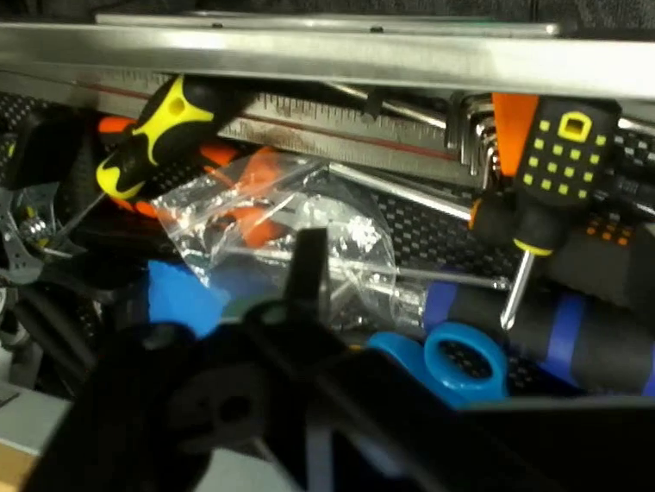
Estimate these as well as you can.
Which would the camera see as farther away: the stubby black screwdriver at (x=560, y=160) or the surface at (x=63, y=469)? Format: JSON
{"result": "stubby black screwdriver at (x=560, y=160)"}
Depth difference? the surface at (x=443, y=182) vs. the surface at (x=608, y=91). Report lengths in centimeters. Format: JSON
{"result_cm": 8.2}
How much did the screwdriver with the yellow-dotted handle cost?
Can't tell from the photo.
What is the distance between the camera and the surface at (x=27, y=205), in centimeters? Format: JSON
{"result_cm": 40.5}
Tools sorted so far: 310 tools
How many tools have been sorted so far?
310 tools
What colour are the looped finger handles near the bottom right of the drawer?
The looped handles are light blue.
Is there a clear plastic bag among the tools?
Yes, a clear plastic bag is lying among the tools.
